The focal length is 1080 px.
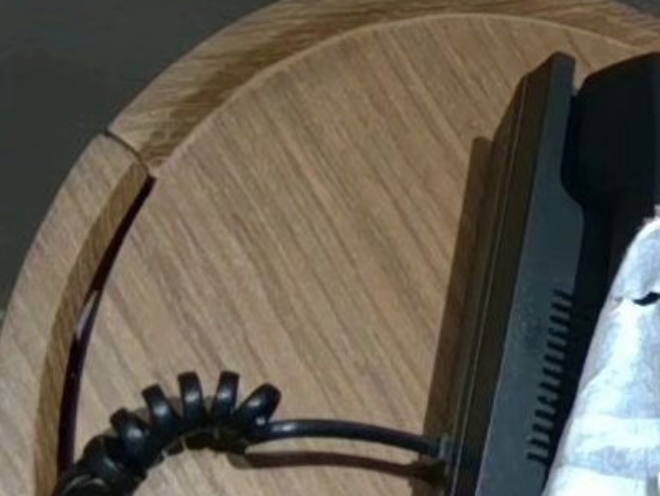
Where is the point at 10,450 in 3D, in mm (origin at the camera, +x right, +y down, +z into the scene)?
(-70, 47, 273)

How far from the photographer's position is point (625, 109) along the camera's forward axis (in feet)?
1.006

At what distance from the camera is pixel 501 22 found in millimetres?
417

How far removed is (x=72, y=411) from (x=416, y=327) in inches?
3.97

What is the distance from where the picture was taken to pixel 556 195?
0.309 meters

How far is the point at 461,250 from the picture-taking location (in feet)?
1.176

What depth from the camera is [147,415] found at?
290 mm

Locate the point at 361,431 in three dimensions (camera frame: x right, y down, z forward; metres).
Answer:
(0.009, 0.048, 0.290)

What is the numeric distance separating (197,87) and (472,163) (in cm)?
9.5

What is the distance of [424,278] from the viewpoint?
0.348m

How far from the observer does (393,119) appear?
0.375m

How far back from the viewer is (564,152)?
1.040 ft

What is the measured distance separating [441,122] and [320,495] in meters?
0.145

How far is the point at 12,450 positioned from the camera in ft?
0.896

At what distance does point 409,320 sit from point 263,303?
0.148 ft

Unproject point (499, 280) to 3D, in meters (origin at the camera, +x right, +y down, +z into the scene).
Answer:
(0.047, 0.009, 0.299)
